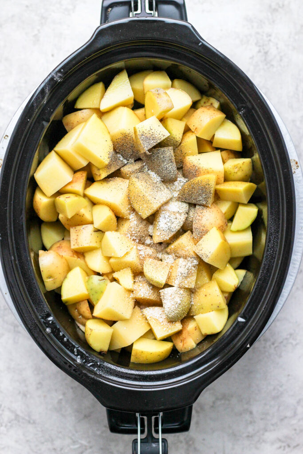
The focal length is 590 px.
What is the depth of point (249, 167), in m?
0.53
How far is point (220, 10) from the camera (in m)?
0.61
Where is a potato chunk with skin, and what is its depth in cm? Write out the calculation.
Location: (147, 193)
Edges: (141, 172), (153, 213)
Size in the image = √((153 − 141)² + (213 − 172)²) = 43 px
Real size ≈ 3.8 cm
Depth = focal length × real size ÷ size in the image = 590 × 3.8 ÷ 43 = 52.1 cm
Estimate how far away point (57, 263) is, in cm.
52.2
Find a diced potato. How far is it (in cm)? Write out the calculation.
Location: (94, 142)
Edges: (90, 117), (99, 166)
Size in the image = √((99 − 90)² + (166 − 117)²) = 50 px
Real size ≈ 4.4 cm
Depth = focal length × real size ÷ size in the image = 590 × 4.4 ÷ 50 = 51.9 cm
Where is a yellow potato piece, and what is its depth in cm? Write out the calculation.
Location: (53, 174)
Edges: (45, 195), (58, 156)
Size in the image = √((58 − 45)² + (195 − 156)²) = 41 px
Real size ≈ 3.6 cm
Depth = focal length × real size ÷ size in the image = 590 × 3.6 ÷ 41 = 51.8 cm
